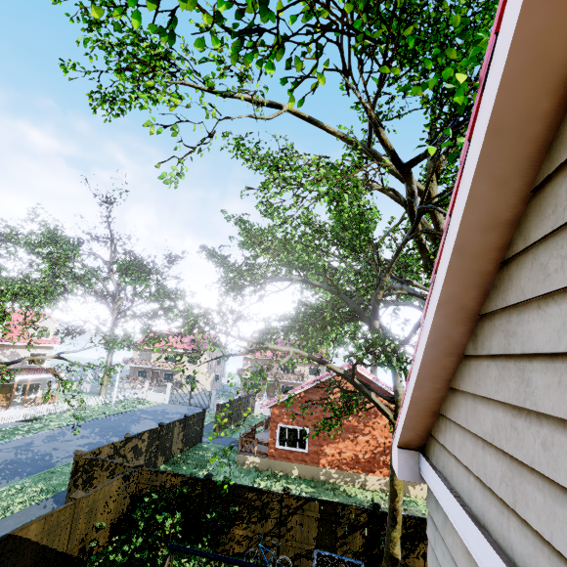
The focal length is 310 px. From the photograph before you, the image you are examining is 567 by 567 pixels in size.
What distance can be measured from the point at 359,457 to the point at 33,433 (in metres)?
24.2

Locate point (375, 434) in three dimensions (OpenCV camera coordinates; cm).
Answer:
(550, 901, 1860)

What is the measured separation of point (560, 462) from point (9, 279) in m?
15.3

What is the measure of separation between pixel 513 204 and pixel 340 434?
20.0 m

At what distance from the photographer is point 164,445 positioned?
1937 cm

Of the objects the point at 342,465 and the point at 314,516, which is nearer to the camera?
the point at 314,516

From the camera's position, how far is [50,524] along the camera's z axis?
341 inches

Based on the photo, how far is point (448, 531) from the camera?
2524 mm

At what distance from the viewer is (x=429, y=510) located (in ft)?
10.1

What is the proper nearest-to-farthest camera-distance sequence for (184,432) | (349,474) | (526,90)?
(526,90) → (349,474) → (184,432)

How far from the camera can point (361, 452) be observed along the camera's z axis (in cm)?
1852

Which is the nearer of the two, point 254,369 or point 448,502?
point 448,502

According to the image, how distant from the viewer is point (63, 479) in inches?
634

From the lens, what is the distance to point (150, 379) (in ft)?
171

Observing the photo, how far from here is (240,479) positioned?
17.8 metres

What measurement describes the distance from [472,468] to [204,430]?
29968 millimetres

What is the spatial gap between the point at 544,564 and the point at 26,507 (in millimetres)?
19092

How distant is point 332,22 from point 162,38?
3154 mm

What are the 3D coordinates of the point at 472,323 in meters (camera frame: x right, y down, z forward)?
(1.26, 0.27, 2.10)

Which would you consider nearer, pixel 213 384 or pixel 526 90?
pixel 526 90

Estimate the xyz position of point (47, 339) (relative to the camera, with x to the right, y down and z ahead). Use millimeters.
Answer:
(-24531, 5854, 32118)

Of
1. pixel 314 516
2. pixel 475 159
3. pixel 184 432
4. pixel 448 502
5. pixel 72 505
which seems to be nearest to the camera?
pixel 475 159

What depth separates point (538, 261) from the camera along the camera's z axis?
1.44 m
